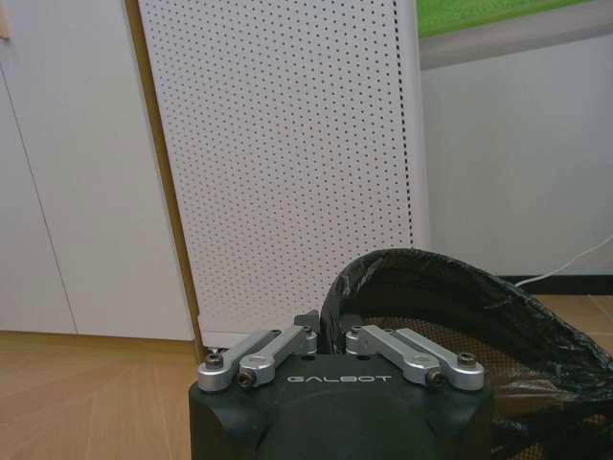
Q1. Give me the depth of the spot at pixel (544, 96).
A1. about 98.1 cm

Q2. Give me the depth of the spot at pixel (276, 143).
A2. about 74.1 cm

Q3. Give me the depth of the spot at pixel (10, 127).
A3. about 94.9 cm

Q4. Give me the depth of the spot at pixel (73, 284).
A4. about 102.0 cm

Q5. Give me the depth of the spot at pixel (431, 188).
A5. about 113.1 cm

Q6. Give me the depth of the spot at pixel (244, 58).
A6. about 71.9 cm

